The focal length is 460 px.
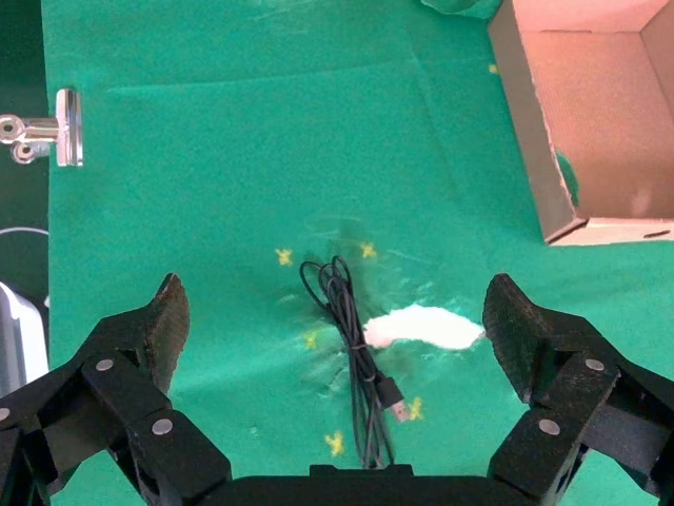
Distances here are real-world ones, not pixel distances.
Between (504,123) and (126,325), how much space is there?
41.1 centimetres

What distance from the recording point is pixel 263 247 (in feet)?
1.172

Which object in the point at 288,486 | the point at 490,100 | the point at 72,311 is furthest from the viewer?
the point at 490,100

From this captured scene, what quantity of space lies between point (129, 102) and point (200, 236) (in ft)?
0.454

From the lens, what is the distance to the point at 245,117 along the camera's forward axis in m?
0.394

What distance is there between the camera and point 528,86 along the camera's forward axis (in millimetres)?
402

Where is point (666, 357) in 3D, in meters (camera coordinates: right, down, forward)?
(0.264, 0.085, 0.386)

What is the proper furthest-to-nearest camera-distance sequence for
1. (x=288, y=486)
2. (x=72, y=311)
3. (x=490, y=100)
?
(x=490, y=100) → (x=72, y=311) → (x=288, y=486)

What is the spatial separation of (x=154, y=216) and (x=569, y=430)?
331 mm

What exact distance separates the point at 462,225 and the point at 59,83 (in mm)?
362

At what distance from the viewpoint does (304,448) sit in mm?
312

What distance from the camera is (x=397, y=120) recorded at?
1.376 feet

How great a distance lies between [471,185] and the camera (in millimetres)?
410

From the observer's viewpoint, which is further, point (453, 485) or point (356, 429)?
point (356, 429)

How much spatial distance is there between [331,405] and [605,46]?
453 mm

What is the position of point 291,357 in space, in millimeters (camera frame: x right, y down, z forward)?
(-34, 76, 332)

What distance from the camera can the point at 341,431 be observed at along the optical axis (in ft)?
1.052

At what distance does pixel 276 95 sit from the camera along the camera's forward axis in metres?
0.407

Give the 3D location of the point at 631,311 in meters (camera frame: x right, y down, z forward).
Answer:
(0.243, 0.049, 0.395)

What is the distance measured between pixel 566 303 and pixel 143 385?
1.221 ft

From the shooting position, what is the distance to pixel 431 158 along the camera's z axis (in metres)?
0.412

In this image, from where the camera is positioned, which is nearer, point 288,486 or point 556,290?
point 288,486
